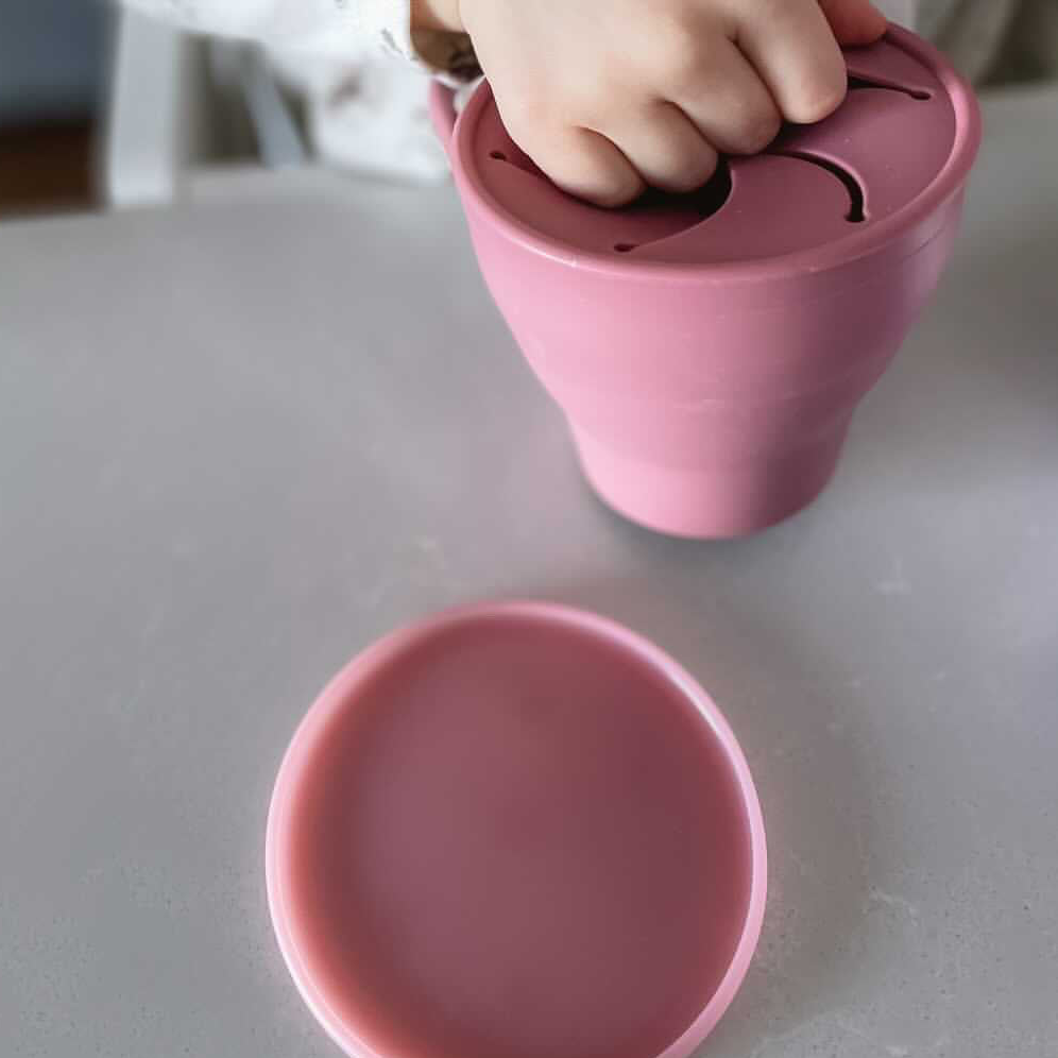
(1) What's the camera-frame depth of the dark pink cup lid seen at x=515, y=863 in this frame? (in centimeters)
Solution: Around 33.0 centimeters.
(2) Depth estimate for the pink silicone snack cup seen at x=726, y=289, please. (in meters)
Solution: It's 0.297 meters away.
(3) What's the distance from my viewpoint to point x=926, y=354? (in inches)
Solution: It's 16.1 inches away.
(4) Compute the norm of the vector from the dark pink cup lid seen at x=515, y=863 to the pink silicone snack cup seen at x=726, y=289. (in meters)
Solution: Looks like 0.109 meters.
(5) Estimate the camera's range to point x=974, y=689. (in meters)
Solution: Close to 0.351 meters.
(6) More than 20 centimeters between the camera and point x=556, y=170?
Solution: Yes.
